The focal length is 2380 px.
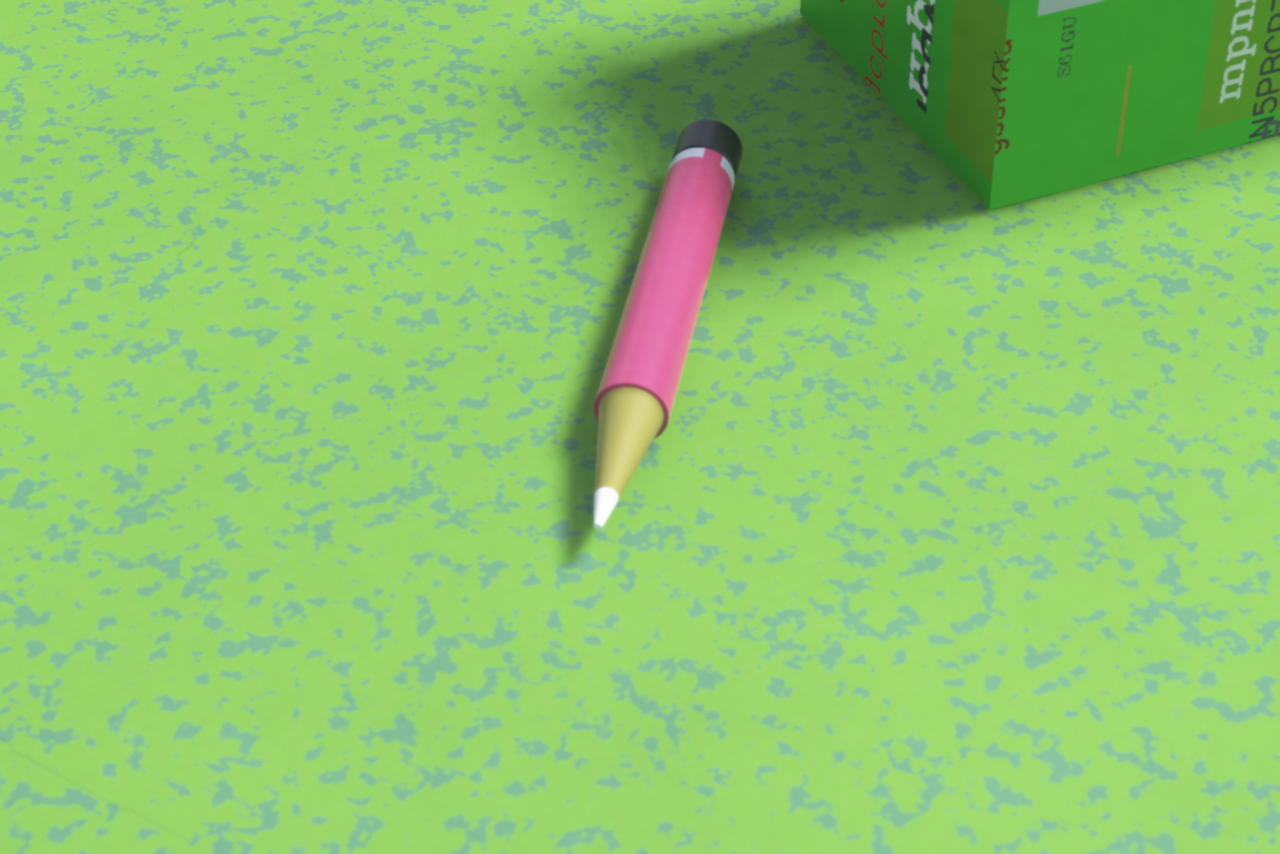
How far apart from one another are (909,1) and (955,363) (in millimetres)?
75

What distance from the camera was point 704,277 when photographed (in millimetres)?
378

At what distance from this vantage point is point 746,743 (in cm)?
30.9

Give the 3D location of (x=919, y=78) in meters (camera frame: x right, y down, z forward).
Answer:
(0.049, -0.061, 0.415)

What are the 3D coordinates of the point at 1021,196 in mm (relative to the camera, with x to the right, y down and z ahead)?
(65, -39, 404)

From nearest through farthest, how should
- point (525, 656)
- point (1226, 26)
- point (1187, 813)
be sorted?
point (1187, 813)
point (525, 656)
point (1226, 26)

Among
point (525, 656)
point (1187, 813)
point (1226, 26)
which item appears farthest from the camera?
point (1226, 26)

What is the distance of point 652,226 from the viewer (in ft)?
1.266

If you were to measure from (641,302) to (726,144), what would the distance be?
4.8cm

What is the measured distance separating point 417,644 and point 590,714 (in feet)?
0.090

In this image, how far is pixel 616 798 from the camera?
30.2 centimetres

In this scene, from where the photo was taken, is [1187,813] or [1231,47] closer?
[1187,813]

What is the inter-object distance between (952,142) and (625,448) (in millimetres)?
101

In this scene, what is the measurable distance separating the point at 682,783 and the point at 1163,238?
0.478 ft

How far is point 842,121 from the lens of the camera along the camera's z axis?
0.427 metres

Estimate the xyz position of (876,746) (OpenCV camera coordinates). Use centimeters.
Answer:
(3.1, 4.1, 30.9)

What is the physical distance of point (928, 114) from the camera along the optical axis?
1.361 ft

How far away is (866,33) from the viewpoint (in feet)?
1.410

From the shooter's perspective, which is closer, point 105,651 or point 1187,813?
point 1187,813

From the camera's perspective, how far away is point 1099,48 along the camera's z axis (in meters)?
0.391

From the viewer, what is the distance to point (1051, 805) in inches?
11.83

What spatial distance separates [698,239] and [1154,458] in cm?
8.0
